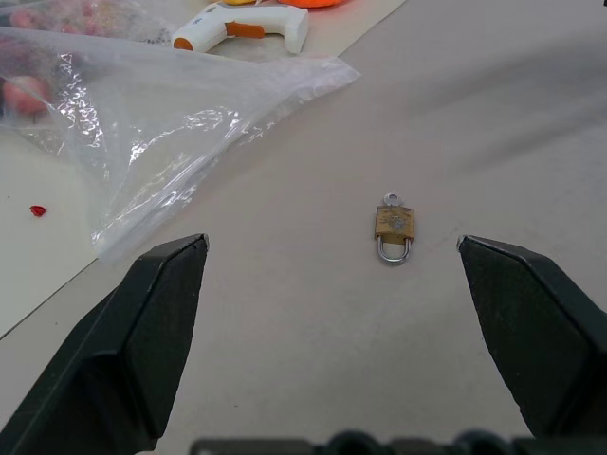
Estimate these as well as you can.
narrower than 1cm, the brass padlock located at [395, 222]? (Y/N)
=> N
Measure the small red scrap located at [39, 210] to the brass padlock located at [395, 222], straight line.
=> 25cm
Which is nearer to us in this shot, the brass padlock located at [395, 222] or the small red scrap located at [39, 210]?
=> the brass padlock
